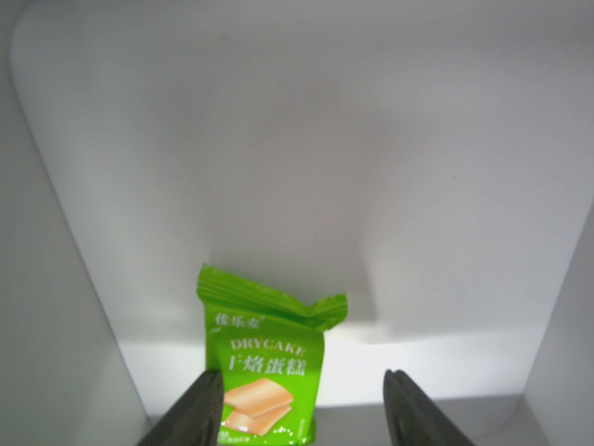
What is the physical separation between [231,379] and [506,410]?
0.439 ft

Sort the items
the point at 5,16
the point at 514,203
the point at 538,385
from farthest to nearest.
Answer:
1. the point at 538,385
2. the point at 514,203
3. the point at 5,16

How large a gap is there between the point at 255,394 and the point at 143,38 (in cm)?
10.7

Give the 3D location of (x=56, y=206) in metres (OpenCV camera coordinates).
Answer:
(-0.078, -0.005, 0.079)

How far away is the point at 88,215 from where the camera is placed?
8.2cm

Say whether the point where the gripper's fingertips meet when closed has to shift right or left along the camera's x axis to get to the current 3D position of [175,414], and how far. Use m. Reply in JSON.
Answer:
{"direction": "left", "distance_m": 0.031}

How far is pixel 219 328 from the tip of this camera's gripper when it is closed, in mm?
33

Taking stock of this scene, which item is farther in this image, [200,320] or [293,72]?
[200,320]

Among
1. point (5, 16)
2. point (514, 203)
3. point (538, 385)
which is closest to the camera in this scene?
point (5, 16)

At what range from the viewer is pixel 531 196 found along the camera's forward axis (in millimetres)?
86

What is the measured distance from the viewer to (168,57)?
69mm

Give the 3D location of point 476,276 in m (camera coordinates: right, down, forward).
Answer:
(0.068, 0.019, 0.095)

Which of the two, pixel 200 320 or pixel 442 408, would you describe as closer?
pixel 200 320

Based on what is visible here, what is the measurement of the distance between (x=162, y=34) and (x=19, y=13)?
0.119ft

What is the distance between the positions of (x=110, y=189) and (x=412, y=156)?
0.098 m

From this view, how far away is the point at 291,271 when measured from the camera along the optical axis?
0.091 m

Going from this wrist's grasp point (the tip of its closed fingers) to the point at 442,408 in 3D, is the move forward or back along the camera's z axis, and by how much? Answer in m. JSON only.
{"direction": "forward", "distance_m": 0.025}

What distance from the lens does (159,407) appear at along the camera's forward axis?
0.113 meters

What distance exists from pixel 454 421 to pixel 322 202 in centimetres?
12.5

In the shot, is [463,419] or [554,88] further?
[463,419]

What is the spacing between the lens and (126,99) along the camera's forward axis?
7.2 centimetres

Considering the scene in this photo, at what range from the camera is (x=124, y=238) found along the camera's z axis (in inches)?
3.34

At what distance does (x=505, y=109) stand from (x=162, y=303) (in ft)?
0.427

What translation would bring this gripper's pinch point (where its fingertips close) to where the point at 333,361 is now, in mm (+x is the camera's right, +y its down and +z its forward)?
(18, 3, 12)

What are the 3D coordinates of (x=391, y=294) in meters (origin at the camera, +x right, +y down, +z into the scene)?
(0.036, 0.026, 0.096)

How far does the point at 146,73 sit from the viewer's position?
0.070 meters

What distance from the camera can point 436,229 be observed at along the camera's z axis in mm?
89
